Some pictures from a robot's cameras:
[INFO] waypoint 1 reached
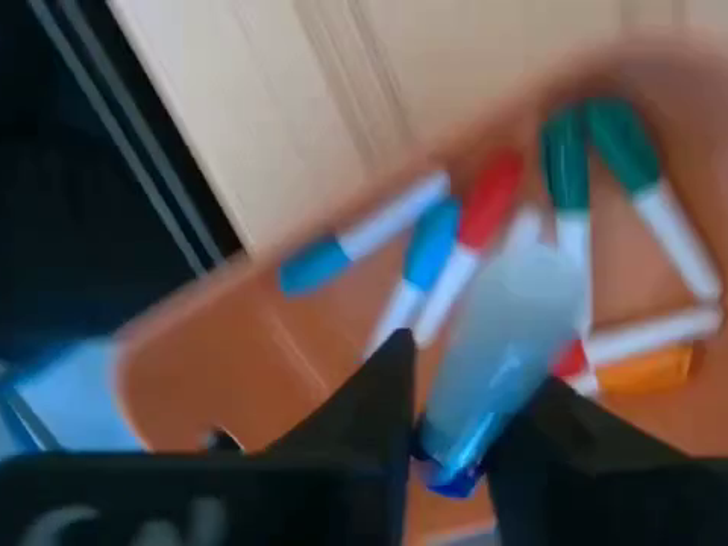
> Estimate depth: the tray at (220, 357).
The camera sees the tray at (220, 357) at a depth of 8.1 inches.
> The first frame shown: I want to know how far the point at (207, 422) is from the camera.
The distance from the camera to the point at (207, 422) is 7.6 inches.
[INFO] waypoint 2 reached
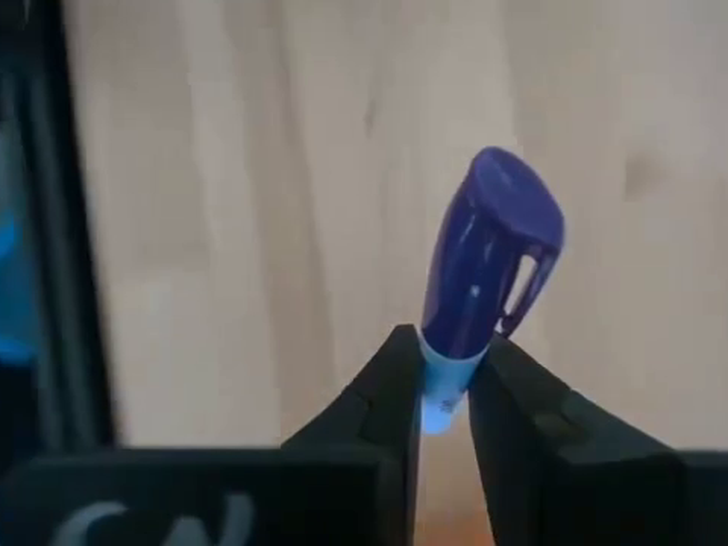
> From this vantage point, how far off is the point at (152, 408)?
The estimated depth of the point at (152, 408) from the camera is 8.7 inches.
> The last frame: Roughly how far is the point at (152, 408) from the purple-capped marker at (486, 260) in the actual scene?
The distance separating the point at (152, 408) and the purple-capped marker at (486, 260) is roughly 7.6 inches.
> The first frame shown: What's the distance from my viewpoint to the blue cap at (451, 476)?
Relative to the camera, the blue cap at (451, 476) sits at a depth of 3.3 inches.
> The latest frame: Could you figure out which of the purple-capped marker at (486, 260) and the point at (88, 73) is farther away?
Measured from the camera, the farther of the purple-capped marker at (486, 260) and the point at (88, 73) is the point at (88, 73).
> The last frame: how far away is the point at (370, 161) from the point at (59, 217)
The real-world distance between the point at (59, 217) and the point at (370, 161) is approximately 5.3 inches.
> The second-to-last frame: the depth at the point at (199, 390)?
The distance from the camera to the point at (199, 390) is 7.6 inches.
